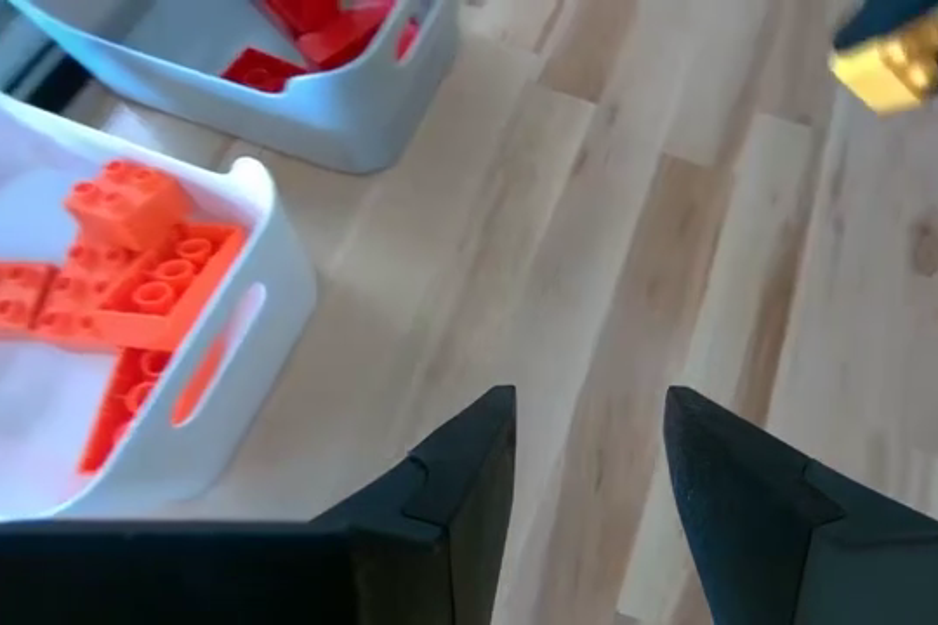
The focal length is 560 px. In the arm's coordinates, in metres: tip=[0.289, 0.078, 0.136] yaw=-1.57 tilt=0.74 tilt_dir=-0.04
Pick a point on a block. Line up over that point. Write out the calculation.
Block: pixel (888, 70)
Where the gripper would land: (560, 490)
Offset right in the picture ≈ 0.109 m
Offset up in the picture ≈ 0.129 m
Picture right, in the arm's axes = (cos(yaw), sin(yaw)) = (cos(-1.57), sin(-1.57)) = (0.001, -1.000)
Picture up, in the arm's axes = (-sin(yaw), cos(yaw)) = (1.000, 0.001)
Move = offset right × picture right + offset up × picture up = 0.109 × (0.001, -1.000) + 0.129 × (1.000, 0.001) = (0.129, -0.109) m
New position = tip + move = (0.289, 0.078) + (0.129, -0.109) = (0.418, -0.031) m
Length of the move = √(0.129² + (-0.109)²) = 0.169 m
Lined up already (within 0.02 m)? 0.169 ≥ 0.02, so no
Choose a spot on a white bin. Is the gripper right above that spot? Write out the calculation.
White bin: pixel (47, 381)
Where the gripper would land: (560, 490)
Offset right in the picture ≈ -0.231 m
Offset up in the picture ≈ 0.045 m
Picture right, in the arm's axes = (cos(yaw), sin(yaw)) = (cos(-1.57), sin(-1.57)) = (0.001, -1.000)
Picture up, in the arm's axes = (-sin(yaw), cos(yaw)) = (1.000, 0.001)
Move = offset right × picture right + offset up × picture up = -0.231 × (0.001, -1.000) + 0.045 × (1.000, 0.001) = (0.045, 0.231) m
New position = tip + move = (0.289, 0.078) + (0.045, 0.231) = (0.334, 0.309) m
Length of the move = √(0.045² + 0.231²) = 0.235 m
Lined up (within 0.02 m)? 0.235 ≥ 0.02, so no
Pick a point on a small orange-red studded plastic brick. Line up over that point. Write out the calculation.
Small orange-red studded plastic brick: pixel (16, 278)
Where the gripper would land: (560, 490)
Offset right in the picture ≈ -0.240 m
Offset up in the picture ≈ 0.085 m
Picture right, in the arm's axes = (cos(yaw), sin(yaw)) = (cos(-1.57), sin(-1.57)) = (0.001, -1.000)
Picture up, in the arm's axes = (-sin(yaw), cos(yaw)) = (1.000, 0.001)
Move = offset right × picture right + offset up × picture up = -0.240 × (0.001, -1.000) + 0.085 × (1.000, 0.001) = (0.085, 0.240) m
New position = tip + move = (0.289, 0.078) + (0.085, 0.240) = (0.374, 0.318) m
Length of the move = √(0.085² + 0.240²) = 0.255 m
Lined up already (within 0.02 m)? 0.255 ≥ 0.02, so no
